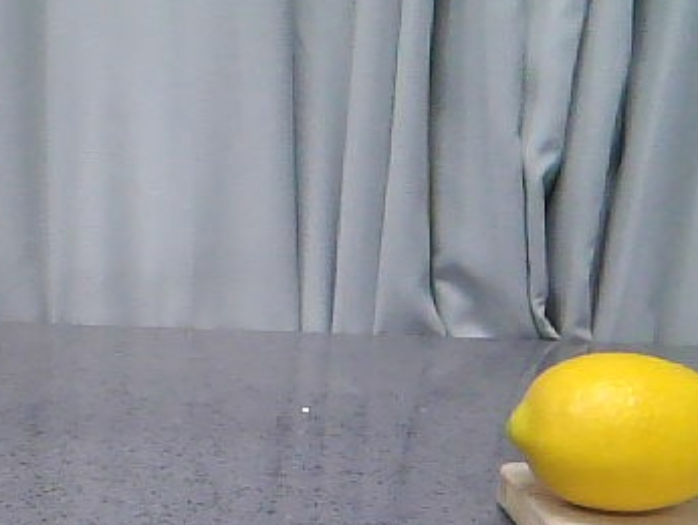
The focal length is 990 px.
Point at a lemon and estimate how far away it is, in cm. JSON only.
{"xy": [626, 431], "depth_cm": 37.7}
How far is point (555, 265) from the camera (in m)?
0.771
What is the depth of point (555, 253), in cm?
76.7
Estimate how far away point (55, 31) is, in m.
0.731
